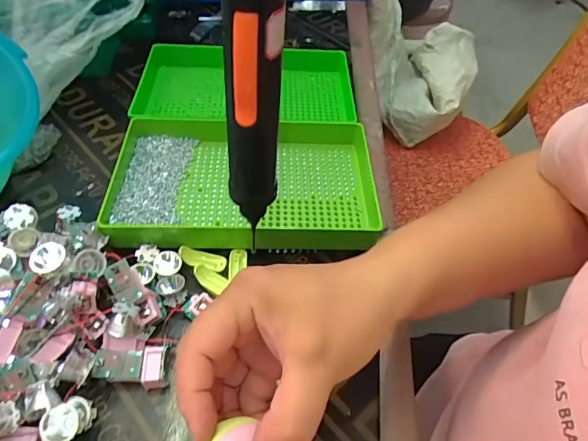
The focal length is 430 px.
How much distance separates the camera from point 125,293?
1.089 ft

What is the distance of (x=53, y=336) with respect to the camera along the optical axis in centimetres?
29.9

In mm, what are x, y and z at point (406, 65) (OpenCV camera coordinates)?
(240, -331, 928)

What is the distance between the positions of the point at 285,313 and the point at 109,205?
0.243m

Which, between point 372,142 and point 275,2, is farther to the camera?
point 372,142

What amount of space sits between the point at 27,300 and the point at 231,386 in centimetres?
16.5

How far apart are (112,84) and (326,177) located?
31.2 centimetres

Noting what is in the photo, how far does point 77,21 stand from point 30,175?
18.3 cm

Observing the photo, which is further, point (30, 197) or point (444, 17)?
point (444, 17)

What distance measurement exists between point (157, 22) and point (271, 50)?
18.86 inches

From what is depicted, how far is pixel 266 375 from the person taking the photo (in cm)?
26.0

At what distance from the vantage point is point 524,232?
0.305 meters

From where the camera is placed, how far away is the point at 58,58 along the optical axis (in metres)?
0.433

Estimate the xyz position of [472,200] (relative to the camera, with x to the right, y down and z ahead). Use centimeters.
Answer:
(12.8, -1.4, 31.2)

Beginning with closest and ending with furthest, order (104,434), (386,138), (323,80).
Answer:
1. (104,434)
2. (323,80)
3. (386,138)

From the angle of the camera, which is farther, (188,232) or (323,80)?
(323,80)

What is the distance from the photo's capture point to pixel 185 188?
1.419 ft

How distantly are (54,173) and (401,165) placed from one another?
633mm

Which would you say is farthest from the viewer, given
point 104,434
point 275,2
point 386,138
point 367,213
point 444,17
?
point 444,17

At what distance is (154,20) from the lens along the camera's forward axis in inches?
24.45

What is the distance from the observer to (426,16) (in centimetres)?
122.4

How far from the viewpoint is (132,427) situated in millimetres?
306

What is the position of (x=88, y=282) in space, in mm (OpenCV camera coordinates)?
(-153, 46, 323)
